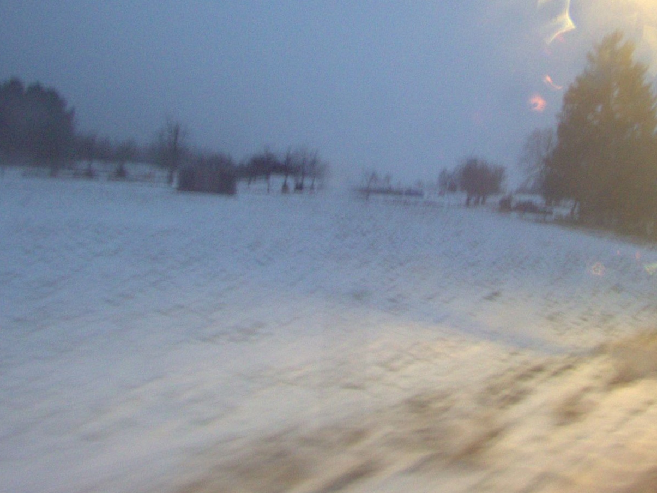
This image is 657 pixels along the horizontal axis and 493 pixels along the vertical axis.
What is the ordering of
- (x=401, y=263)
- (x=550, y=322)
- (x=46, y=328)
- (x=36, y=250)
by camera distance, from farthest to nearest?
1. (x=401, y=263)
2. (x=36, y=250)
3. (x=550, y=322)
4. (x=46, y=328)

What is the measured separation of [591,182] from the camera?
45.7 m

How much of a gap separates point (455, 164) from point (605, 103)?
25948 mm

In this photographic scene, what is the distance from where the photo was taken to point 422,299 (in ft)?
36.4

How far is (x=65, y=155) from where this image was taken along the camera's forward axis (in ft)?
258

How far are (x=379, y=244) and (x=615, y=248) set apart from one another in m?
13.1

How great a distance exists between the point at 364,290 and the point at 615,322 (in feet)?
16.3

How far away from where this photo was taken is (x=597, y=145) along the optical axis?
4867cm

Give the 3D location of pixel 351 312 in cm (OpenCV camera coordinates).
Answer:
(43, 112, 958)

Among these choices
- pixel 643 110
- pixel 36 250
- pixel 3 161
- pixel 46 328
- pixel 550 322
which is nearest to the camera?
pixel 46 328

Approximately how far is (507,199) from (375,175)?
18245mm

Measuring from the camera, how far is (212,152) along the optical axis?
198 ft

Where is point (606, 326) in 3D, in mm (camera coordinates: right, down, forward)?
(5035, 1391, 9541)

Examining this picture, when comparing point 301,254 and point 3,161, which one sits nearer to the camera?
point 301,254

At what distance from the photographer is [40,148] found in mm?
76263

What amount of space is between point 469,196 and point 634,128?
29673 millimetres

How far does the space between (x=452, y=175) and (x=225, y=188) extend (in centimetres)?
3216

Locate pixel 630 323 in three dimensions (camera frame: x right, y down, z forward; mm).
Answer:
(5780, 1409, 10053)

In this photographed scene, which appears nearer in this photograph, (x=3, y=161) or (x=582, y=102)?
(x=582, y=102)

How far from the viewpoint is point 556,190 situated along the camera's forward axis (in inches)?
2012

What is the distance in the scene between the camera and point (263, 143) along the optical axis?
75.1m

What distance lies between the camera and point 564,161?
5092 centimetres

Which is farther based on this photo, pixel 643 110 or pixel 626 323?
pixel 643 110
